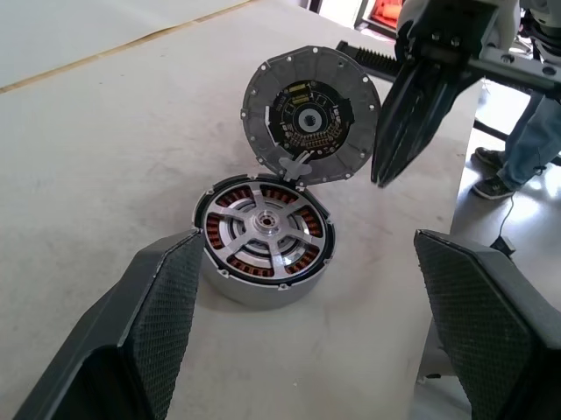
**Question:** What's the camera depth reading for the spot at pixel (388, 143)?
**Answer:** Approximately 16.9 centimetres

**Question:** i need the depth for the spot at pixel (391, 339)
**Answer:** Approximately 21.6 centimetres

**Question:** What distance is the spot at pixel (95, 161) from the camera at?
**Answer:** Approximately 25.7 centimetres

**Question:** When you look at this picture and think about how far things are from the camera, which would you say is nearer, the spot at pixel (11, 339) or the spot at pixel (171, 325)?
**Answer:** The spot at pixel (171, 325)

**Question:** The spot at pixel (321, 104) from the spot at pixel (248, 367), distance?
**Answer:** Approximately 16.5 centimetres

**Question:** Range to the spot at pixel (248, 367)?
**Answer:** Approximately 18.6 centimetres

